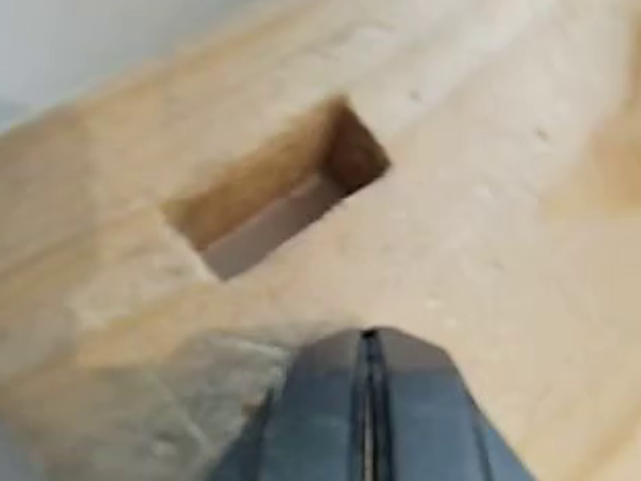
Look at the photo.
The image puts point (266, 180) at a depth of 12 cm.
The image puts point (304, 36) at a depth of 11 cm.
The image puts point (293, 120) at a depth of 11 cm.
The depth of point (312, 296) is 10 cm.
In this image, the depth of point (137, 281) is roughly 9 cm.
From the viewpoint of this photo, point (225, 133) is 10 cm away.
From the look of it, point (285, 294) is 10 cm from the camera.
